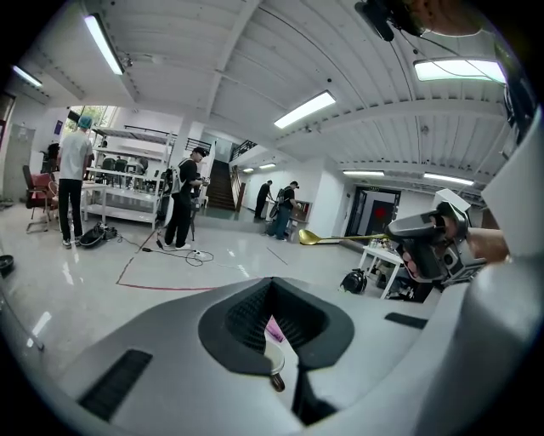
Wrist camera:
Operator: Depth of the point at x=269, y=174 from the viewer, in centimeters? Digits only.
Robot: 543.5
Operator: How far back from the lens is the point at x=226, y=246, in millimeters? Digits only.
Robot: 2386
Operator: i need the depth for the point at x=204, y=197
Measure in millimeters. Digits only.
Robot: 4295
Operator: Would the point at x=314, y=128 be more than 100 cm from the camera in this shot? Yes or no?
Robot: yes
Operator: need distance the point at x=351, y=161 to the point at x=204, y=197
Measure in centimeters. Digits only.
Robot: 504.3
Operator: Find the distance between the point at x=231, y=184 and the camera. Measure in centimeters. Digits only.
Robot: 526.1
